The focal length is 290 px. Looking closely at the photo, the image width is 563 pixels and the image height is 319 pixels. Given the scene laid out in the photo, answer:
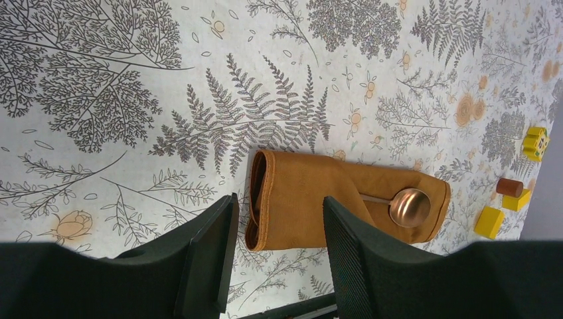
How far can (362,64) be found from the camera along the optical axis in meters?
0.277

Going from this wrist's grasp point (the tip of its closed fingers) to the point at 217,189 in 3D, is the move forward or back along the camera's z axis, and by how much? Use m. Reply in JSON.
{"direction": "forward", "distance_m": 0.074}

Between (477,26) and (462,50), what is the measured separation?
0.138 ft

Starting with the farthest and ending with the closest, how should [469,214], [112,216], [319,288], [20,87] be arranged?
[469,214] → [319,288] → [112,216] → [20,87]

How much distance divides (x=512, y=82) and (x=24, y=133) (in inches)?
23.90

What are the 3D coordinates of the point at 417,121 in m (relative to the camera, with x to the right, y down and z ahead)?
(0.162, -0.050, 0.343)

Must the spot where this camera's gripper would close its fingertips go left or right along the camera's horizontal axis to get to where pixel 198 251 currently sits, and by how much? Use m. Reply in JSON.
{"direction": "left", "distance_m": 0.022}

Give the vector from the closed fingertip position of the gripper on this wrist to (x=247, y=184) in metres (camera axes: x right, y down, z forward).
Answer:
(-0.027, -0.001, 0.088)

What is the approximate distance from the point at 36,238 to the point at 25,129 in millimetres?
65

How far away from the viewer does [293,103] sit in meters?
0.245

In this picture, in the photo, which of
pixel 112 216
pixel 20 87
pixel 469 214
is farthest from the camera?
pixel 469 214

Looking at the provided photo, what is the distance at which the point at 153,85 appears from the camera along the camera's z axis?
184 mm

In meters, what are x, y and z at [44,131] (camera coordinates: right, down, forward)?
(-0.135, -0.017, 0.160)

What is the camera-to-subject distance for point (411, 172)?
1.099 feet

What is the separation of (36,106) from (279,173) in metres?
0.155

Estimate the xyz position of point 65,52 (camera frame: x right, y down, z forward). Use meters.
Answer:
(-0.122, -0.062, 0.158)

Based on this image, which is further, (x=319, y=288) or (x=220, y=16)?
(x=319, y=288)

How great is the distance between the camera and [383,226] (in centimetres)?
33.2

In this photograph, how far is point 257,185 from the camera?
23.6cm

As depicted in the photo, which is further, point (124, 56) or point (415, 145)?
point (415, 145)

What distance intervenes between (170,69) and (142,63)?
17 mm

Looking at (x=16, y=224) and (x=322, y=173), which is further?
(x=322, y=173)

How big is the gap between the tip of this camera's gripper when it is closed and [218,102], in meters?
0.098

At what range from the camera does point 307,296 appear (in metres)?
0.304

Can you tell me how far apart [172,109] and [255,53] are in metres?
0.075

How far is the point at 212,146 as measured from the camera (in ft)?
0.703

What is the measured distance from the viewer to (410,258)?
66 millimetres
